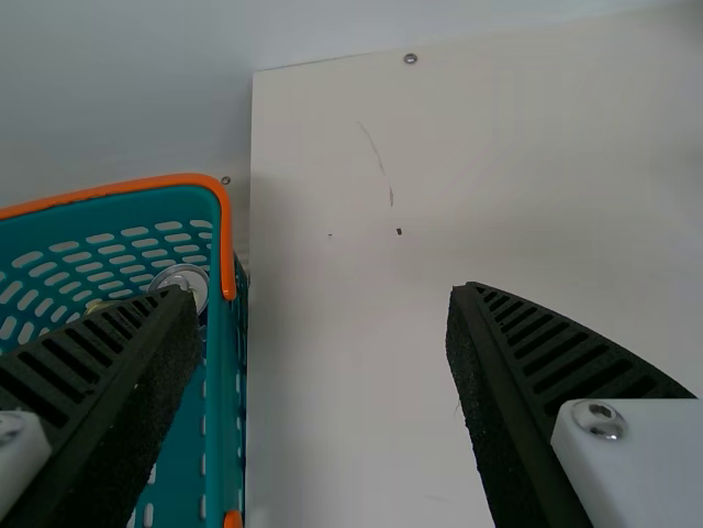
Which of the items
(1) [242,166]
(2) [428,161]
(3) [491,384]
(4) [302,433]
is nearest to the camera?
(3) [491,384]

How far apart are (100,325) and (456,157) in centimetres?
34.1

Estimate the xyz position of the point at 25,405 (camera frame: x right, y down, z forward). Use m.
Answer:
(-0.057, 0.026, 0.074)

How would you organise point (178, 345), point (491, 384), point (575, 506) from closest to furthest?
point (575, 506) < point (491, 384) < point (178, 345)

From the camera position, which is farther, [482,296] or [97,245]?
[97,245]

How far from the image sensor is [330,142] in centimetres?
40.7

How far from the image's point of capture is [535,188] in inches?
14.22

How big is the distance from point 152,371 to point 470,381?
0.229ft

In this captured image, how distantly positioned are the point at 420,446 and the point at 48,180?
580 millimetres

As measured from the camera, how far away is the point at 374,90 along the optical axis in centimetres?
43.1

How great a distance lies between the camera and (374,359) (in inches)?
12.32

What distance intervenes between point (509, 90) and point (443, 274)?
0.678ft

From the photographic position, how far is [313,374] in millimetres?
312

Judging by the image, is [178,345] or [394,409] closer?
[178,345]

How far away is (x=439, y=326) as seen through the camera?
0.32 meters

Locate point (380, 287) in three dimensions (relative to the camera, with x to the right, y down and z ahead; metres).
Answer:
(0.023, 0.024, 0.337)

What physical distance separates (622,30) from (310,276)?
1.323 ft

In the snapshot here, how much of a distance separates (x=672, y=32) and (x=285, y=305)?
46.2 centimetres

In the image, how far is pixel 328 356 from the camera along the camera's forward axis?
0.32m

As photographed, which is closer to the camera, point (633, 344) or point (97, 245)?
point (633, 344)

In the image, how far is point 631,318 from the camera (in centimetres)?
30.5

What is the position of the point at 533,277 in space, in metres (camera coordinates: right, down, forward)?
(0.139, 0.015, 0.327)

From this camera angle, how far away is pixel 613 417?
66mm
